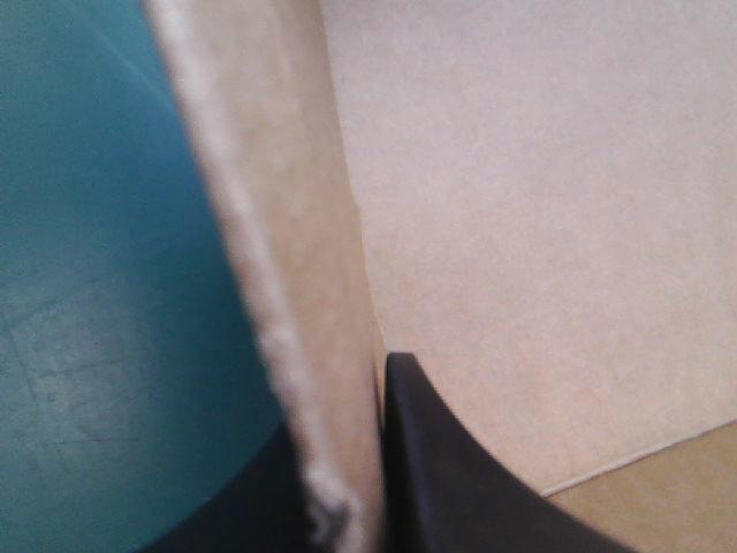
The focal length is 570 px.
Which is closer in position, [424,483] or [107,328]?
[424,483]

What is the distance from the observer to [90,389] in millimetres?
201

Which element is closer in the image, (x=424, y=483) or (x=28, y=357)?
(x=424, y=483)

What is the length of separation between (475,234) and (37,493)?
0.184m

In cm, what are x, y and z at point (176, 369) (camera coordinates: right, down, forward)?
(-6.7, 4.3, 20.4)

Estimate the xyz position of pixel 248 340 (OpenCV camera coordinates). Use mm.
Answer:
(-42, 33, 205)

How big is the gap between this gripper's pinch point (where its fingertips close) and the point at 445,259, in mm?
107

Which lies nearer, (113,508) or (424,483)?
(424,483)

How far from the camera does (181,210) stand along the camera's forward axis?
0.645 ft

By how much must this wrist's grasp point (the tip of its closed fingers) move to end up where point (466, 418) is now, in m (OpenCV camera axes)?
(0.039, 0.036, 0.107)

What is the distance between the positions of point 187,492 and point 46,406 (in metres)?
0.058

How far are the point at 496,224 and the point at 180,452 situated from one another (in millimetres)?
145

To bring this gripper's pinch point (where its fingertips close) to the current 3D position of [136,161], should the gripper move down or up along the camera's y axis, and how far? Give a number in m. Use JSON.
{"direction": "up", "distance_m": 0.061}

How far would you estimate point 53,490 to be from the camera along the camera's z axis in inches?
8.03

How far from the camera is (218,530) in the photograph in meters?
0.062

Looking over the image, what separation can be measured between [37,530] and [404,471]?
187 mm

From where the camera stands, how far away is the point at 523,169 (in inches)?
8.64

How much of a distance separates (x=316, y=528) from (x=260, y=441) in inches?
6.19

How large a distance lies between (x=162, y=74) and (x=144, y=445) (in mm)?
130

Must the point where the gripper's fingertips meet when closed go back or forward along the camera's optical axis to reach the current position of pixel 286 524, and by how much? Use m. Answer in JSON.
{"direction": "back", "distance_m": 0.057}

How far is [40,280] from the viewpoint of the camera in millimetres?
195

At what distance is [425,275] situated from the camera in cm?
21.9

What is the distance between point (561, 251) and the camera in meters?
0.225

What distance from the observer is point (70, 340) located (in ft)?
0.650

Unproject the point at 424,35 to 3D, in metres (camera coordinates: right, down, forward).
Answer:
(0.022, -0.078, 0.209)
